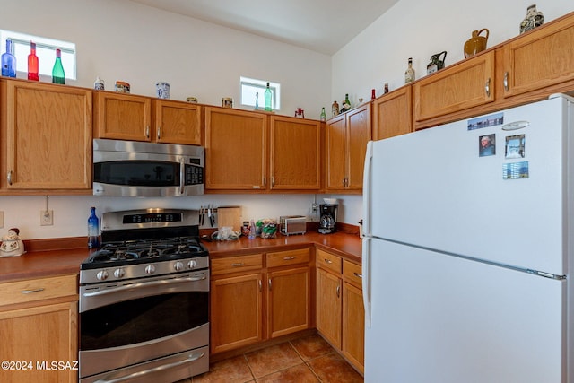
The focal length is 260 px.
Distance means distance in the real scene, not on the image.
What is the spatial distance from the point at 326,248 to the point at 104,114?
2093 mm

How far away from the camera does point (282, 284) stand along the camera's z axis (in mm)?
2363

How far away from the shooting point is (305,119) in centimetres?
281

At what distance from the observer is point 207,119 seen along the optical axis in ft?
7.81

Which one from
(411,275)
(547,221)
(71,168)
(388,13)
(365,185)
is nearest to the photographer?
(547,221)

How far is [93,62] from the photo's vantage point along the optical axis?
2.26m

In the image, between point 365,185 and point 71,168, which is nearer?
point 365,185

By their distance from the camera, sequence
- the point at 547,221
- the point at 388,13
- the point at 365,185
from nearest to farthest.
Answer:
the point at 547,221
the point at 365,185
the point at 388,13

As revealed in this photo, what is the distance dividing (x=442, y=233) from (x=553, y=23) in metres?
1.07

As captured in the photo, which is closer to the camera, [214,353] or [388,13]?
[214,353]

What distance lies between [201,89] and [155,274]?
1821 mm

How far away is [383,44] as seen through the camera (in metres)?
2.58

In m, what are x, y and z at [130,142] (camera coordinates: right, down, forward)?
(-1.25, -0.39, 2.09)

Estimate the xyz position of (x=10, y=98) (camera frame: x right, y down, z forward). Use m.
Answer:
(-1.88, -0.63, 1.78)

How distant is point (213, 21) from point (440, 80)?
2.24 m

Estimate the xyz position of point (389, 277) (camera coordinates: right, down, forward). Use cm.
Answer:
(56, 47, 142)

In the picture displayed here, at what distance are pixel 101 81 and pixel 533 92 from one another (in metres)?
2.83

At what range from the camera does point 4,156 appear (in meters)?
1.79

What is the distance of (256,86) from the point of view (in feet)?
9.80

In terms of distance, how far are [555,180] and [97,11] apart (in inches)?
129

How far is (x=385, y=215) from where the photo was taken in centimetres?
144

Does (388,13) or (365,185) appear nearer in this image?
(365,185)

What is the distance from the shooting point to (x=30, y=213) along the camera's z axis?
6.84 feet
